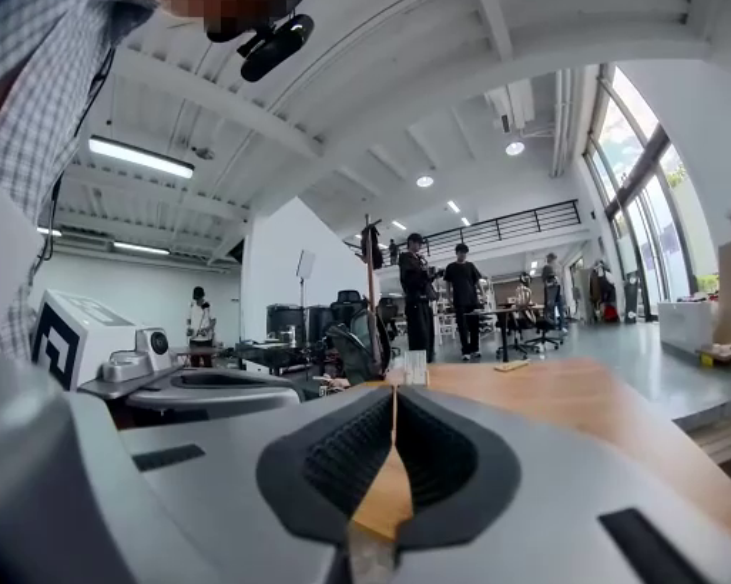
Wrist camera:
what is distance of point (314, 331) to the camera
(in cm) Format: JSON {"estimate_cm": 351.0}
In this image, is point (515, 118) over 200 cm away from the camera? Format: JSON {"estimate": true}
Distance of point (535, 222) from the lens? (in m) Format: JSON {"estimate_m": 4.506}
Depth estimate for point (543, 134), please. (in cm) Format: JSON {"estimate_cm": 319.3}
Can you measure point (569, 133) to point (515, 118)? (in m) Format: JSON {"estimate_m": 1.256}
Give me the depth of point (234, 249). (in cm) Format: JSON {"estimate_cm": 405.5}
